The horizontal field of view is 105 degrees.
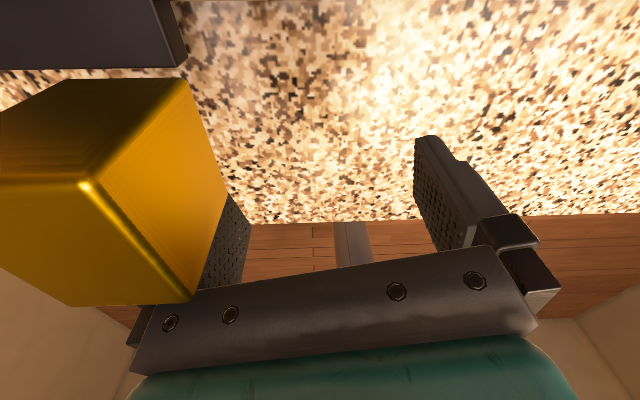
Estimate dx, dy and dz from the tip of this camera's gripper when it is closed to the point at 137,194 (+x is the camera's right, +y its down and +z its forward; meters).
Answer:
(-0.032, 0.005, -0.089)

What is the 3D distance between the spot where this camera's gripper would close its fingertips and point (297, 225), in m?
1.633

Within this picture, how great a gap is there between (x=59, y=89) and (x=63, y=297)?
46 millimetres

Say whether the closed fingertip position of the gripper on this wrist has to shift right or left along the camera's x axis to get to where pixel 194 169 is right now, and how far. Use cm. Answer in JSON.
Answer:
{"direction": "left", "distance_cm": 3.2}

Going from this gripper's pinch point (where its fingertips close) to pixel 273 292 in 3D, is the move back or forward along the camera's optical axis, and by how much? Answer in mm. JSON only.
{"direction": "back", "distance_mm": 64}

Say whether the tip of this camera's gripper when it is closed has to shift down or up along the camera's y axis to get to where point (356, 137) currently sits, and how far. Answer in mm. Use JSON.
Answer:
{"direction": "up", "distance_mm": 46}

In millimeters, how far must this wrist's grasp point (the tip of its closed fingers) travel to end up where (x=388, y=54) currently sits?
105

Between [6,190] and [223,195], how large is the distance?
50 mm

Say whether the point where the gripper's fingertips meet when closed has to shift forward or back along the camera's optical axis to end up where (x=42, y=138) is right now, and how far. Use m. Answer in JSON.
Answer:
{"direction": "back", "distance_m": 0.092}

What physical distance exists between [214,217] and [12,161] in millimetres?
42

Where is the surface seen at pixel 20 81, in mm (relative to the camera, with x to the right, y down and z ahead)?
(-200, -79, 165)

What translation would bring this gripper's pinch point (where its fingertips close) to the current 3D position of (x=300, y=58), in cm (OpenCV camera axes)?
(-1.4, -8.7, 3.1)

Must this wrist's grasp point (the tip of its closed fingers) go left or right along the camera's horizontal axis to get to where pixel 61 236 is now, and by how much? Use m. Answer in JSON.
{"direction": "left", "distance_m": 0.043}

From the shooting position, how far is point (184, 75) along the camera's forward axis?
0.167 meters

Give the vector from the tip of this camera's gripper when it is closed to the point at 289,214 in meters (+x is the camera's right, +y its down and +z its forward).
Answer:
(-0.034, 0.022, 0.137)

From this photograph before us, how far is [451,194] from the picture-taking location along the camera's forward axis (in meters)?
0.085

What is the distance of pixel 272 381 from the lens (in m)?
0.052

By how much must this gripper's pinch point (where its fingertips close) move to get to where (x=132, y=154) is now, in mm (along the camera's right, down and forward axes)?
(-32, -1, -90)

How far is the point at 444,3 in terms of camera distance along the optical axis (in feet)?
0.475

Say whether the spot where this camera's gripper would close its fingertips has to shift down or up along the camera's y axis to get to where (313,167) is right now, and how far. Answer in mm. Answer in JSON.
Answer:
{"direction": "up", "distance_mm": 24}
